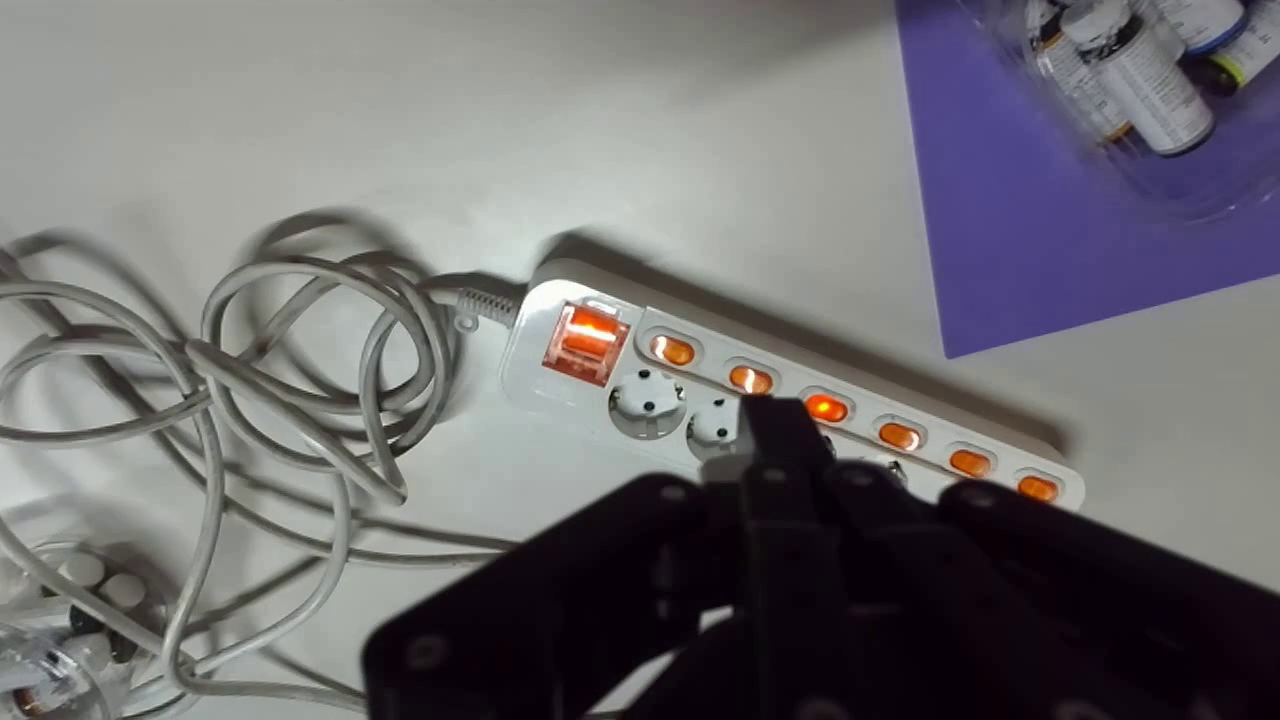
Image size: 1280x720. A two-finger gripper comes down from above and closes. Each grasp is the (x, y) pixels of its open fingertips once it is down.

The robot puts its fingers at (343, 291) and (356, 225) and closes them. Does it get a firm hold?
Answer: Yes

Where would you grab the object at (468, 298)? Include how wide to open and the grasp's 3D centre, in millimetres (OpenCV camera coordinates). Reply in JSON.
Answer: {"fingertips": [[337, 360], [450, 259]], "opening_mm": 84, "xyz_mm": [-128, -27, 374]}

